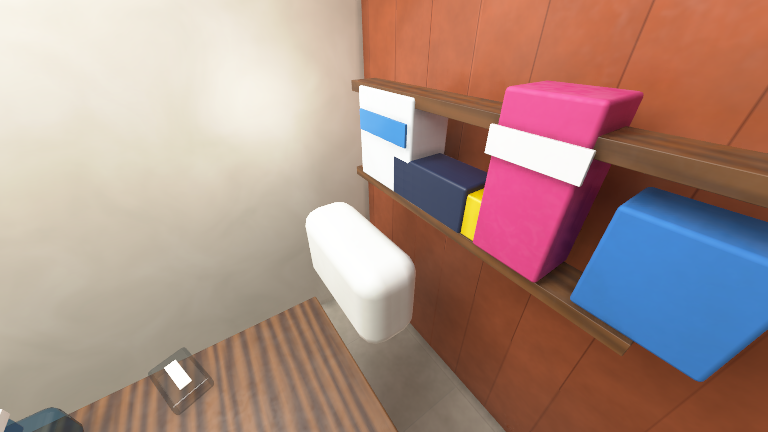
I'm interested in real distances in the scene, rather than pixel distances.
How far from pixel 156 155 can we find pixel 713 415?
1975 millimetres

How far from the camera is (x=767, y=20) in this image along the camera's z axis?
1.536 feet

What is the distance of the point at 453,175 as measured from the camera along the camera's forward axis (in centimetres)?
85.0

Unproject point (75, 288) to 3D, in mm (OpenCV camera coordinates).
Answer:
(-1328, 312, 1195)

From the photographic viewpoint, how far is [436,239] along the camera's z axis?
56.11 inches

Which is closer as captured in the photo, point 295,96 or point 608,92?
point 608,92

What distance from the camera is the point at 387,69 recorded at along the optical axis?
1.323m

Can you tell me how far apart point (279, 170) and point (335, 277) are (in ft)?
2.437

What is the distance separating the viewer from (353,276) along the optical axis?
2.959 ft

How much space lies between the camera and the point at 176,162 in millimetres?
1197

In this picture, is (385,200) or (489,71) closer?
(489,71)

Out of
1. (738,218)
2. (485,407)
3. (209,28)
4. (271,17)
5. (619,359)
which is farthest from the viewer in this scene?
(485,407)

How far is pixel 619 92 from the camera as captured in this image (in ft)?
1.702

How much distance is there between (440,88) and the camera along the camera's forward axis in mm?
1094

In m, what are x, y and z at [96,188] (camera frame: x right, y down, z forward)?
(-1.126, -0.108, 1.087)

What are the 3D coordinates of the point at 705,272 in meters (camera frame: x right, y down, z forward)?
(0.507, 0.089, 0.438)

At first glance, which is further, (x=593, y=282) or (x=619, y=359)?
(x=619, y=359)

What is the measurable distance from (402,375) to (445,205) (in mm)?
1306

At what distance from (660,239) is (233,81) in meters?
1.454

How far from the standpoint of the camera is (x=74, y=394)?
139.1 cm

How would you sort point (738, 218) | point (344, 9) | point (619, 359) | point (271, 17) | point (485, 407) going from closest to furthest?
point (738, 218)
point (619, 359)
point (271, 17)
point (344, 9)
point (485, 407)

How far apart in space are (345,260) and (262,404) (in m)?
0.525

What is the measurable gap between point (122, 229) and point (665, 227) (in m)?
1.755
